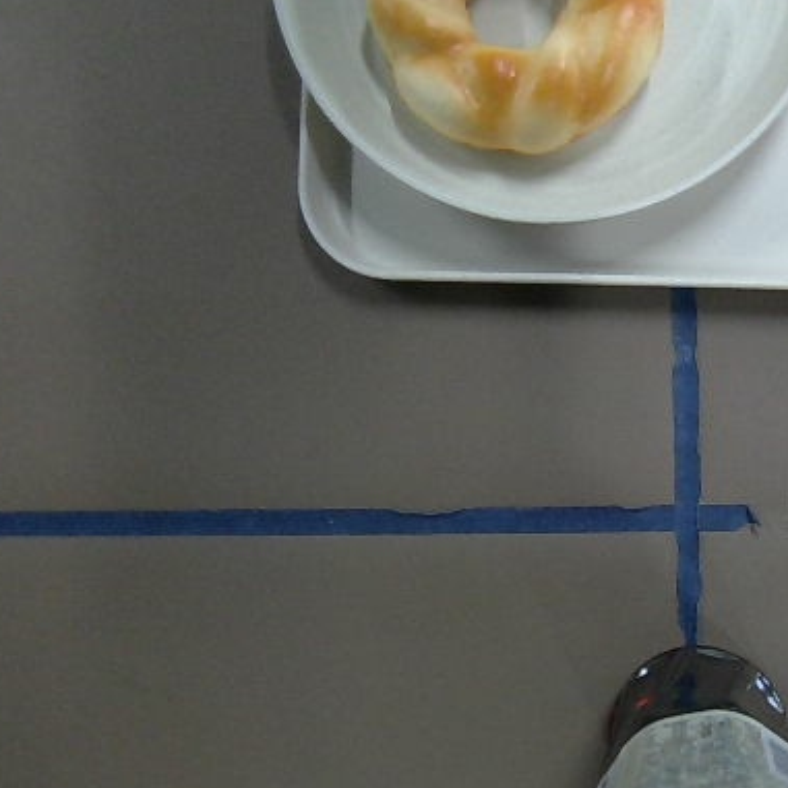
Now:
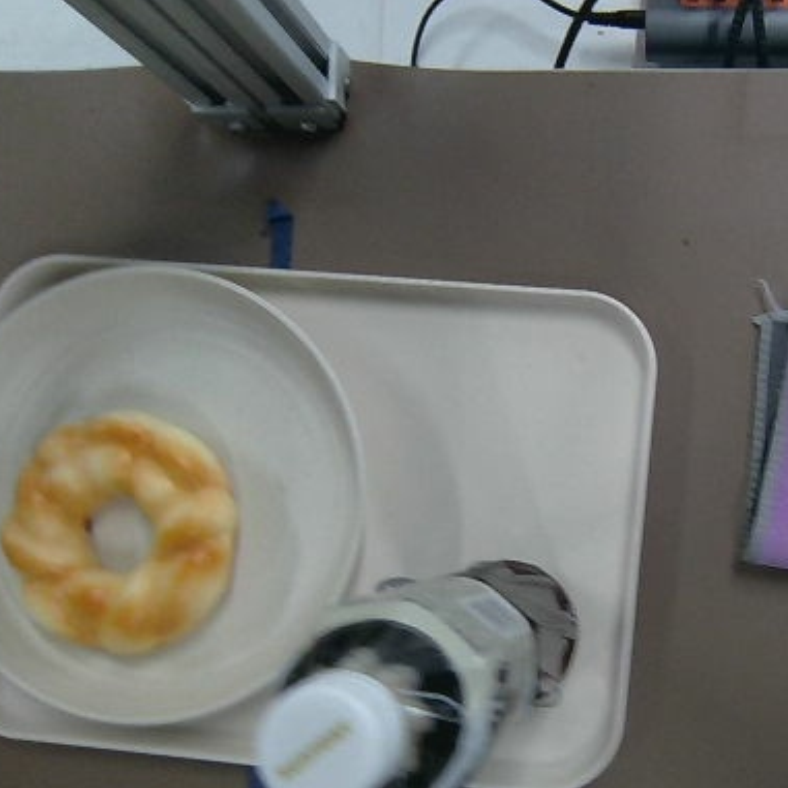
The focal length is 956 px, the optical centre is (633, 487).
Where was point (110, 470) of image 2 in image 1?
out of view
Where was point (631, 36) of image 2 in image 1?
out of view
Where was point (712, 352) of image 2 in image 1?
out of view
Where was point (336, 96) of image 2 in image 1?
out of view
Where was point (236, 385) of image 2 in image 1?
out of view
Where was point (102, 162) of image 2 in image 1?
out of view
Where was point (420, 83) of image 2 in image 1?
out of view
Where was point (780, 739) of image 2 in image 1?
out of view
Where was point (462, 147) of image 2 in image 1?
out of view
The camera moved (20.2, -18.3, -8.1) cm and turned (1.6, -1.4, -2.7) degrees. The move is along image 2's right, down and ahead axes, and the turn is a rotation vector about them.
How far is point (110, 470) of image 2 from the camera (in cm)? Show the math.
In image 1: out of view, so can't triangulate
Depth by eye ≈ 41.0 cm
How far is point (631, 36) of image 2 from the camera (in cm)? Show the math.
In image 1: out of view, so can't triangulate
Depth by eye ≈ 52.0 cm
